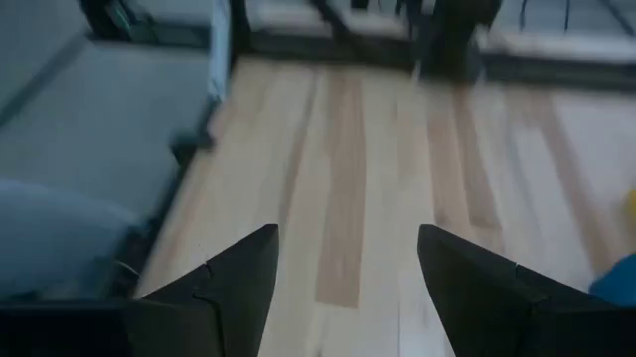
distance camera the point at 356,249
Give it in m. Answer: 0.369 m
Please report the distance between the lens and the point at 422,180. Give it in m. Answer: 0.426 m
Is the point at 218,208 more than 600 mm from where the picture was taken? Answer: Nope
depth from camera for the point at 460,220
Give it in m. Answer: 0.394 m
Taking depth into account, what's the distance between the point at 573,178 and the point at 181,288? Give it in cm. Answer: 52.8 cm
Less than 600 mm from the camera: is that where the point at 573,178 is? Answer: Yep
